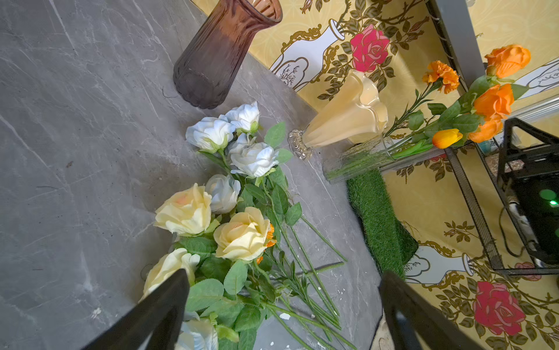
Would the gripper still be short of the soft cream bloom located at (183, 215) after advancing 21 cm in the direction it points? No.
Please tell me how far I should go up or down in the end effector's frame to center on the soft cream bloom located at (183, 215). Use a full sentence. The up/down offset of the soft cream bloom located at (183, 215) from the tool axis, in gripper coordinates, is 6.1 cm down.
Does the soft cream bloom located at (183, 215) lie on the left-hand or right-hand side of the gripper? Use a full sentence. To bring the tool in line with the soft cream bloom located at (183, 215), nudge it left.
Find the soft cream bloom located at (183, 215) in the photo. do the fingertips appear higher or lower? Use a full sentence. The fingertips are lower in the photo.
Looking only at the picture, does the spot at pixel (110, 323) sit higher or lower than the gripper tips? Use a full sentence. The spot at pixel (110, 323) is lower in the picture.
